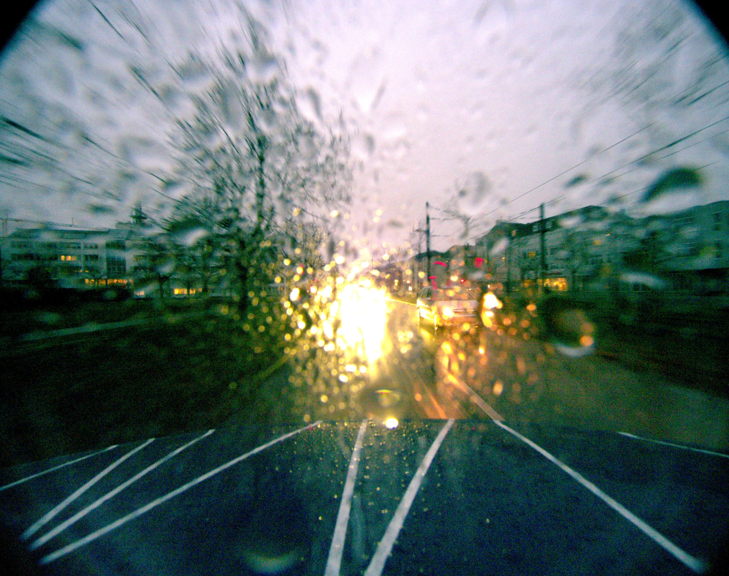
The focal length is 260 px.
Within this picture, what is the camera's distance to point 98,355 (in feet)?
22.0

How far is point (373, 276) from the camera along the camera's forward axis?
59.5m

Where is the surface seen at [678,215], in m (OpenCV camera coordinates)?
(41.64, -10.00, 34.10)

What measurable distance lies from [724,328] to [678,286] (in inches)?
1629

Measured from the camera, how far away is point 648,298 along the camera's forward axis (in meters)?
5.22

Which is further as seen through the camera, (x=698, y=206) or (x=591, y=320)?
(x=698, y=206)

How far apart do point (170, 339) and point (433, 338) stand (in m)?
9.25

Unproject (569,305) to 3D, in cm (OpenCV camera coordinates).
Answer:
(1382, 101, 1741)

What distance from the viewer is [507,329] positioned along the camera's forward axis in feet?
28.4

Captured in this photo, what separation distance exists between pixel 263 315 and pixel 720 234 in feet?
170

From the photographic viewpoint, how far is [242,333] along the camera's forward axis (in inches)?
391

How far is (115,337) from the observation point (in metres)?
9.08

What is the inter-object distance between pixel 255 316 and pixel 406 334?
34.9 ft

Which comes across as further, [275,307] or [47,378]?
[275,307]

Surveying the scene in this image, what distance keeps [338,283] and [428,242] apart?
2744 cm

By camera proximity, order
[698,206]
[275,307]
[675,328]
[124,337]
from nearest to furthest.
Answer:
[675,328] → [124,337] → [275,307] → [698,206]

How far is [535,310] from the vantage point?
14.8 m

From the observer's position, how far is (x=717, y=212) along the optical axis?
31.1 metres

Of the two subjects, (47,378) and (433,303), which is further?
(433,303)

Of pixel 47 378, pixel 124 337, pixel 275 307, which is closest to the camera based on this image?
pixel 47 378

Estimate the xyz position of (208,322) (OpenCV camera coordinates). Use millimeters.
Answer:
(-8235, 1648, 13424)

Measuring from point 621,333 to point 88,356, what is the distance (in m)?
14.9

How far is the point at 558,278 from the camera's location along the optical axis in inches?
2199
